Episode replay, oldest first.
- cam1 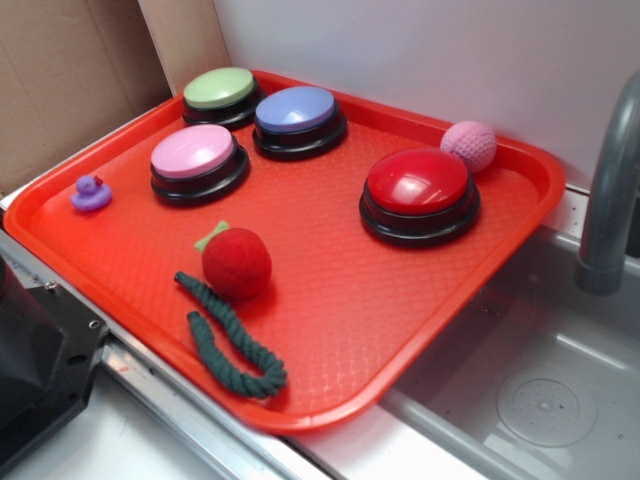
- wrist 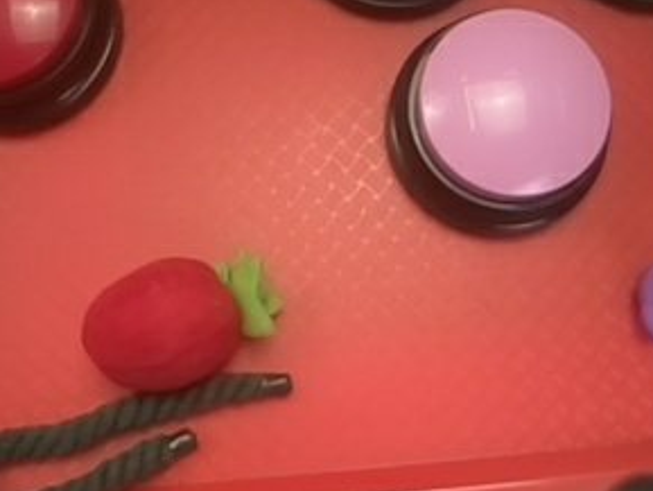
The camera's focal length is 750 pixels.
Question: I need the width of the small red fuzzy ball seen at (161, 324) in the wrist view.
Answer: 0.054 m.

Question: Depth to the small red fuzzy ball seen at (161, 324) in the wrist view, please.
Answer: 0.255 m.

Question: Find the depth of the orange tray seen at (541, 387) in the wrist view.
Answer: 0.294 m.

